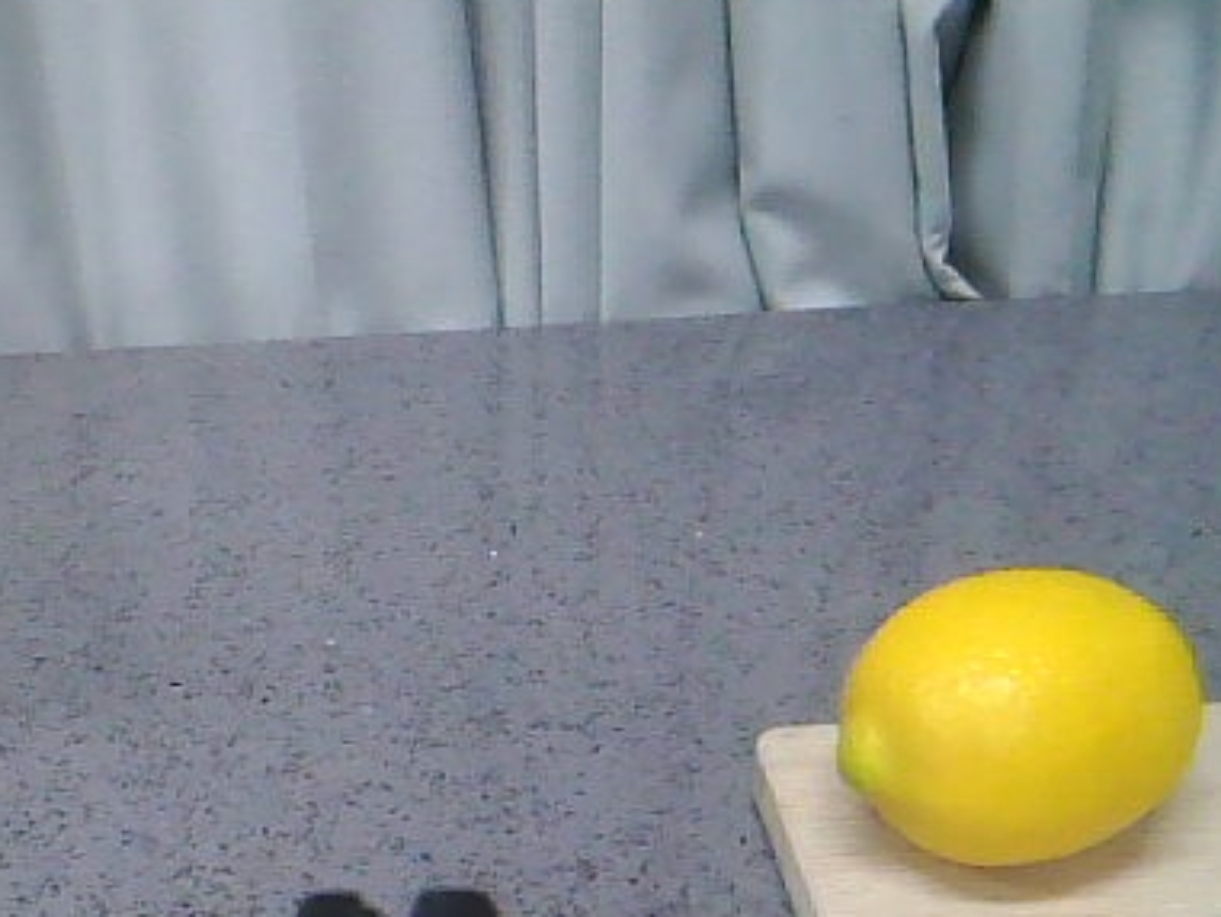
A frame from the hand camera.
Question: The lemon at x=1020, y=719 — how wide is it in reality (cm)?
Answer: Around 7.9 cm across.

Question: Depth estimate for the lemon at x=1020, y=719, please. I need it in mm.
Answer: Close to 341 mm.

